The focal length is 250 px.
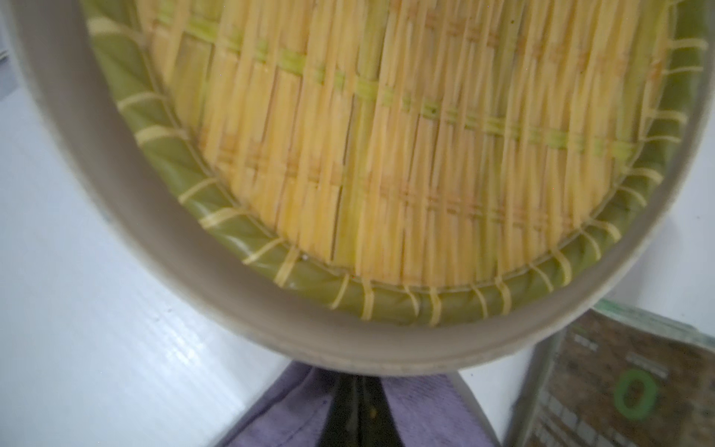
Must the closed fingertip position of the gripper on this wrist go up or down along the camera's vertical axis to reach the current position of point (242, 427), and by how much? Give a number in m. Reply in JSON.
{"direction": "down", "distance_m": 0.022}

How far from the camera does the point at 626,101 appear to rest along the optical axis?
0.083 m

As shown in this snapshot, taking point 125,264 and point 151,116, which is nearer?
point 151,116

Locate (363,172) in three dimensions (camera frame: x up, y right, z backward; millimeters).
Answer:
(13, 2, -74)

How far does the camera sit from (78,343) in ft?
0.272

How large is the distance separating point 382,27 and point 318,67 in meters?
0.024

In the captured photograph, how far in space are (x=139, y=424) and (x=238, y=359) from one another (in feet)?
0.127

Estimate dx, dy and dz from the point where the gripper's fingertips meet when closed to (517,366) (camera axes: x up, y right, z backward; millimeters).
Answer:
(-11, 72, -16)

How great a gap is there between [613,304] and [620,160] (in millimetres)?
48

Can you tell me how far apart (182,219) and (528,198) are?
10.1cm

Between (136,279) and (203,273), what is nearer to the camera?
(203,273)

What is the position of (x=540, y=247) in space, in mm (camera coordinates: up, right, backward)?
(-9, 59, -80)

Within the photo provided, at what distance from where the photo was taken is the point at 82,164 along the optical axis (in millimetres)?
55

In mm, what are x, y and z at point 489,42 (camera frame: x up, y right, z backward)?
(54, 43, -81)

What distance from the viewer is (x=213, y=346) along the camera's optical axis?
0.090m

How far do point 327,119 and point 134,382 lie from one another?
0.350ft

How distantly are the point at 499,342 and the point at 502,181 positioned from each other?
4.7 cm

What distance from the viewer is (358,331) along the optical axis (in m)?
0.070

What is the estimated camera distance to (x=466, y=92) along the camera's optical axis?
0.081m

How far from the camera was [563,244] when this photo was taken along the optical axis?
8.0 centimetres

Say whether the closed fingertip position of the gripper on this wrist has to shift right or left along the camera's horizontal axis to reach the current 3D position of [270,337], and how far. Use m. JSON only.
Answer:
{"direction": "left", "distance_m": 0.022}

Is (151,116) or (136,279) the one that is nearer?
(151,116)

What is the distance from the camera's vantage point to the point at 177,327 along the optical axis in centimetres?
8.7

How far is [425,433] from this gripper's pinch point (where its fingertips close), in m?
0.043

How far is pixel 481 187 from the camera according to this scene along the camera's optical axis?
8.1 centimetres
